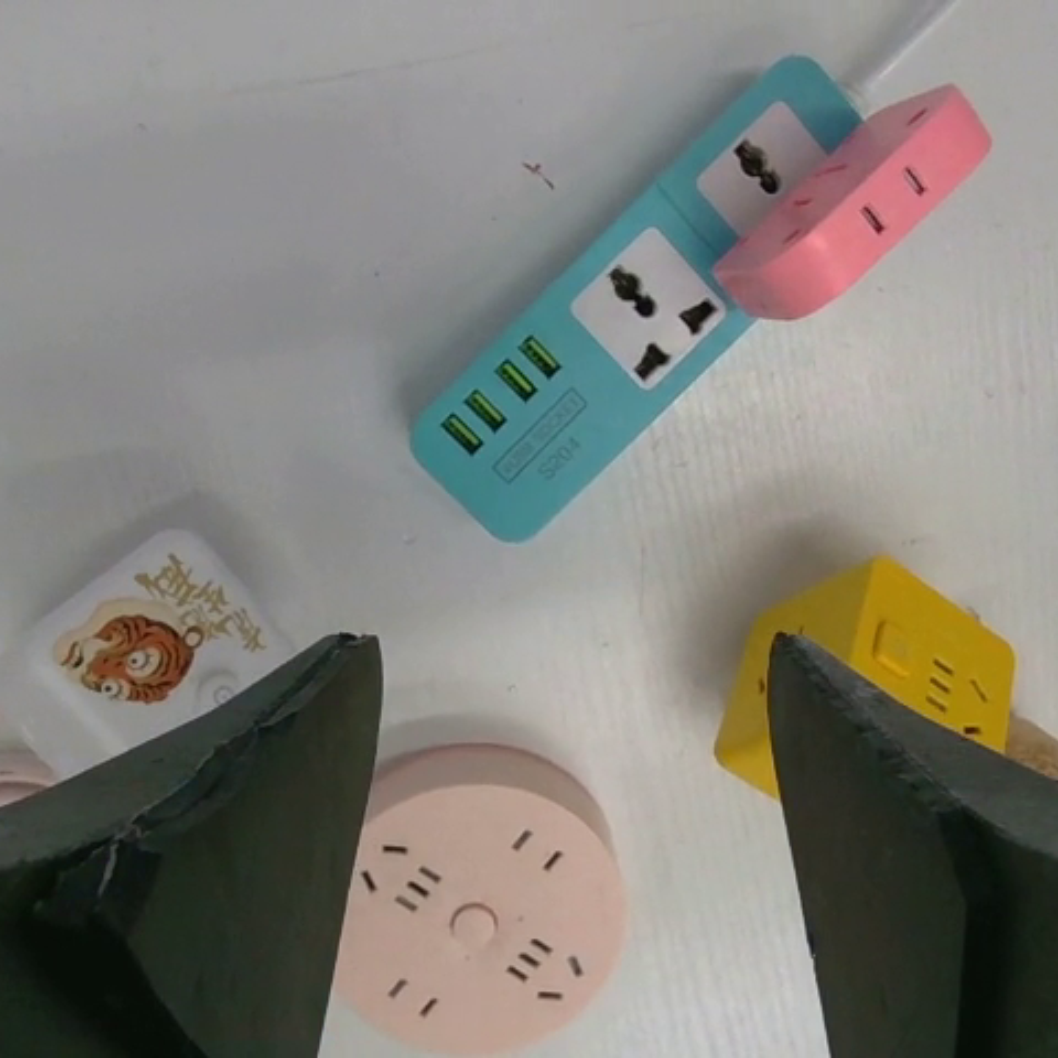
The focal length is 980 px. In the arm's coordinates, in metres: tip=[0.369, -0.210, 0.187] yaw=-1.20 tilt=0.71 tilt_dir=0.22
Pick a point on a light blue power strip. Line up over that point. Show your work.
Light blue power strip: pixel (629, 325)
Going straight down, the gripper lands at: (498, 526)
Offset right in the picture ≈ 0.038 m
Offset up in the picture ≈ 0.058 m
Picture right, in the arm's axes = (cos(yaw), sin(yaw)) = (cos(-1.20), sin(-1.20)) = (0.362, -0.932)
Picture up, in the arm's axes = (-sin(yaw), cos(yaw)) = (0.932, 0.362)
Move = offset right × picture right + offset up × picture up = 0.038 × (0.362, -0.932) + 0.058 × (0.932, 0.362) = (0.068, -0.014) m
Goal = tip + move = (0.369, -0.210) + (0.068, -0.014) = (0.437, -0.224) m
Length of the move = √(0.068² + (-0.014)²) = 0.069 m
Lined up before moving (within 0.02 m)? 0.069 ≥ 0.02, so no
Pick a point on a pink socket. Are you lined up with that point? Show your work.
Pink socket: pixel (488, 898)
Going straight down, the gripper lands at: (498, 526)
Offset right in the picture ≈ -0.004 m
Offset up in the picture ≈ -0.120 m
Picture right, in the arm's axes = (cos(yaw), sin(yaw)) = (cos(-1.20), sin(-1.20)) = (0.362, -0.932)
Picture up, in the arm's axes = (-sin(yaw), cos(yaw)) = (0.932, 0.362)
Move = offset right × picture right + offset up × picture up = -0.004 × (0.362, -0.932) + (-0.120) × (0.932, 0.362) = (-0.113, -0.040) m
Goal = tip + move = (0.369, -0.210) + (-0.113, -0.040) = (0.256, -0.250) m
Length of the move = √((-0.113)² + (-0.040)²) = 0.120 m
Lined up (within 0.02 m)? 0.120 ≥ 0.02, so no
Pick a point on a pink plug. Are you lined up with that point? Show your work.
Pink plug: pixel (915, 148)
Going straight down, the gripper lands at: (498, 526)
Offset right in the picture ≈ 0.092 m
Offset up in the picture ≈ 0.095 m
Picture right, in the arm's axes = (cos(yaw), sin(yaw)) = (cos(-1.20), sin(-1.20)) = (0.362, -0.932)
Picture up, in the arm's axes = (-sin(yaw), cos(yaw)) = (0.932, 0.362)
Move = offset right × picture right + offset up × picture up = 0.092 × (0.362, -0.932) + 0.095 × (0.932, 0.362) = (0.122, -0.051) m
Goal = tip + move = (0.369, -0.210) + (0.122, -0.051) = (0.491, -0.261) m
Length of the move = √(0.122² + (-0.051)²) = 0.132 m
Lined up (within 0.02 m)? 0.132 ≥ 0.02, so no
